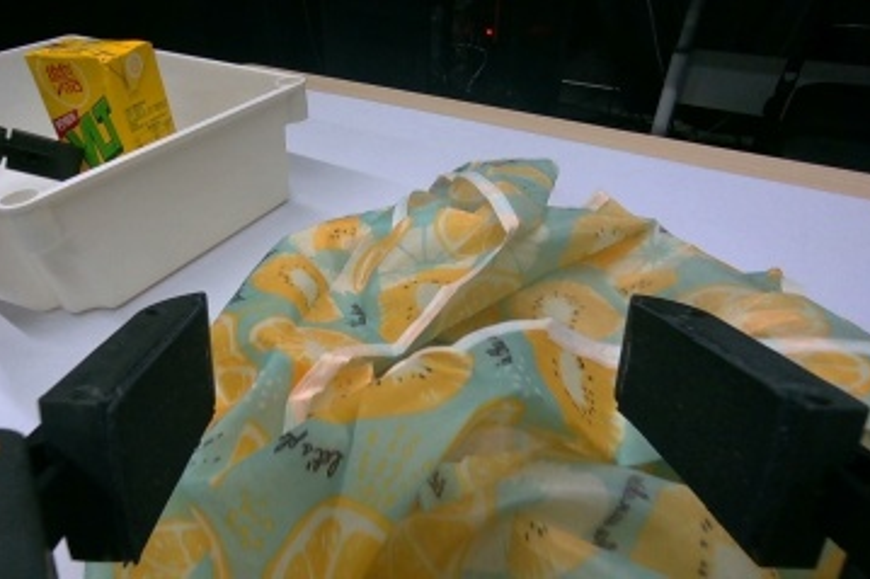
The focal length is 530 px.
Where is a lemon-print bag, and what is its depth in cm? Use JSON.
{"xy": [422, 451], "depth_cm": 10.8}
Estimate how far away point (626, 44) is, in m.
1.803
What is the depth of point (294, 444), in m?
0.120
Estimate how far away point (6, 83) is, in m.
0.444
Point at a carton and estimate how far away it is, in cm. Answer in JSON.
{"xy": [95, 76], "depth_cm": 29.9}
